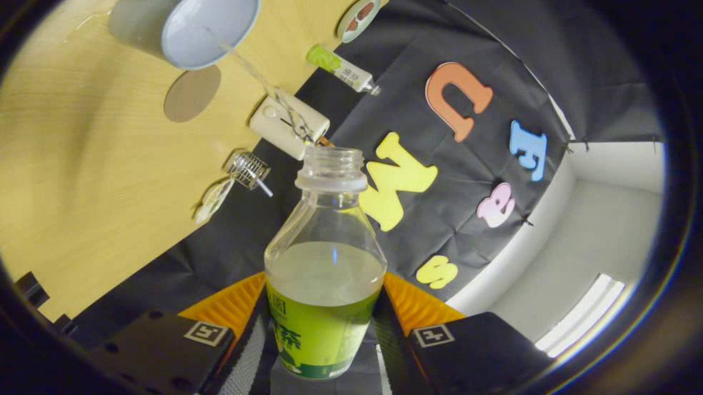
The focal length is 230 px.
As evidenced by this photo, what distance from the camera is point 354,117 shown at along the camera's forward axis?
0.735 m

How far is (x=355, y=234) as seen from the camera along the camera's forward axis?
0.102 metres

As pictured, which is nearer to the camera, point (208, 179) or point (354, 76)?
point (354, 76)

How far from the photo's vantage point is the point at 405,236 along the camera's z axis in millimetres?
965

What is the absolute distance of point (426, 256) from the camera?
3.313ft

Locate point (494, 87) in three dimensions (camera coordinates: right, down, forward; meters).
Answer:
(0.635, -0.511, 0.726)

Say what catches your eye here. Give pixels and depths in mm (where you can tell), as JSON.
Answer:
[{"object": "cup", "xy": [188, 21]}, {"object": "tilted bottle", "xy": [325, 276], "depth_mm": 92}, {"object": "tabletop", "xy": [77, 167]}]

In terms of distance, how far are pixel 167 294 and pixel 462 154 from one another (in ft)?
4.613

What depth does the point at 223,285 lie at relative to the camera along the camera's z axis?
902 millimetres

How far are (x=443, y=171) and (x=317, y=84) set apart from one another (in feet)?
1.968

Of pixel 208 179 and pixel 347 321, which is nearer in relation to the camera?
pixel 347 321

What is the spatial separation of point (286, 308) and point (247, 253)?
3.027 ft

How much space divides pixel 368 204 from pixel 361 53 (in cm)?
63.6

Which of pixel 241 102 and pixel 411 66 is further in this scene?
pixel 411 66

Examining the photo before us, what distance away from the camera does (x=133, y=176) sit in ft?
0.833

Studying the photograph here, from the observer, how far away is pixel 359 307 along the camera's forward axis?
9.8cm

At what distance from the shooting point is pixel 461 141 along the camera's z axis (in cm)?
82.0

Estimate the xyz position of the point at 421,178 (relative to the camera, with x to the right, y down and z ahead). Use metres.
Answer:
(0.272, -0.082, 0.866)
